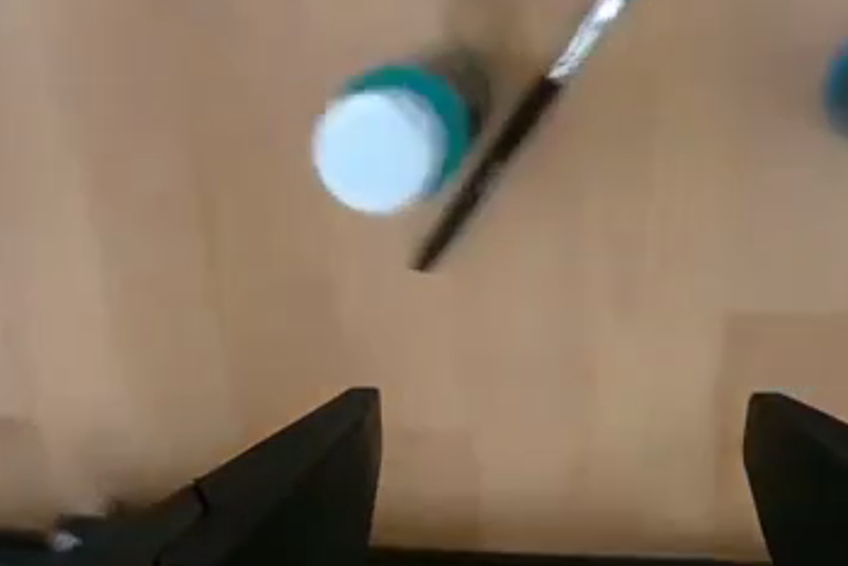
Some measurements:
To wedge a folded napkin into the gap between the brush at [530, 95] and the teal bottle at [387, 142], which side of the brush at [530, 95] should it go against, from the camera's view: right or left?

left

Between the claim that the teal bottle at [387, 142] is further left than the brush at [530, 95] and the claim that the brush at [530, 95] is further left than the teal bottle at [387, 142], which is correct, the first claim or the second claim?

the first claim

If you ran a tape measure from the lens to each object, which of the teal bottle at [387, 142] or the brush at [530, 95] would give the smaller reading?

the teal bottle

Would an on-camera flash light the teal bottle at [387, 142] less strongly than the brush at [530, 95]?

no

